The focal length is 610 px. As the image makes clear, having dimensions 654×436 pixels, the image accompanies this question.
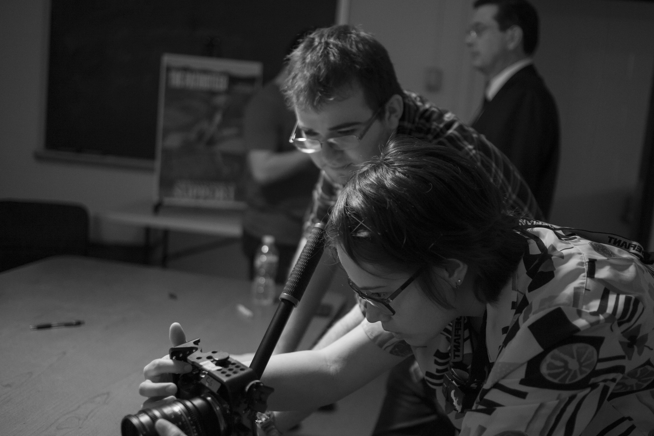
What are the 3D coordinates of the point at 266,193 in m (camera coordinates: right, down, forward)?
(-0.28, -0.11, 2.88)

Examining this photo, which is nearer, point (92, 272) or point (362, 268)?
point (362, 268)

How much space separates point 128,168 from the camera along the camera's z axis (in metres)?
4.21

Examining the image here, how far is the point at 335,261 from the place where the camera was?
1.17m

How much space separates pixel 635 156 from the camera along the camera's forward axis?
3.97 metres

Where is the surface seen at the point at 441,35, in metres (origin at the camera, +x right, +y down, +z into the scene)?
(0.70, -1.11, 3.78)

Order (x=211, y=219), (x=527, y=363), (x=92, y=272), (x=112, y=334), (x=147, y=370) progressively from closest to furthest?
(x=527, y=363), (x=147, y=370), (x=112, y=334), (x=92, y=272), (x=211, y=219)

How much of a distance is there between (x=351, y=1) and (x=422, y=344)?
324 centimetres

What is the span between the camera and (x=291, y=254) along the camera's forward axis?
2.84 m

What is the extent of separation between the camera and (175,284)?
7.39 ft

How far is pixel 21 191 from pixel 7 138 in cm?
38

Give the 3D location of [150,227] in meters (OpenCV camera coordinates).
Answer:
(-1.19, 0.07, 4.17)

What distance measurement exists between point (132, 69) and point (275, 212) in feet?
6.37

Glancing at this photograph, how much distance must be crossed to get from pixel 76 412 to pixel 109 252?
3242 mm

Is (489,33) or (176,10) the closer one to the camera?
(489,33)

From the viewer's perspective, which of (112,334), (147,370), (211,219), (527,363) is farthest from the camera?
(211,219)

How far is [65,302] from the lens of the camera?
184 cm

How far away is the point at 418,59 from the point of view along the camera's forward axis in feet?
12.5

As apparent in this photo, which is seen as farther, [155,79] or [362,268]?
[155,79]

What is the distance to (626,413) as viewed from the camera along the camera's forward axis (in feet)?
3.10

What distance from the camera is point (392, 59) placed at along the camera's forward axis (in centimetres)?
339

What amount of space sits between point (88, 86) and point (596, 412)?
13.2ft

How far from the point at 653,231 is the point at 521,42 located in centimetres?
181
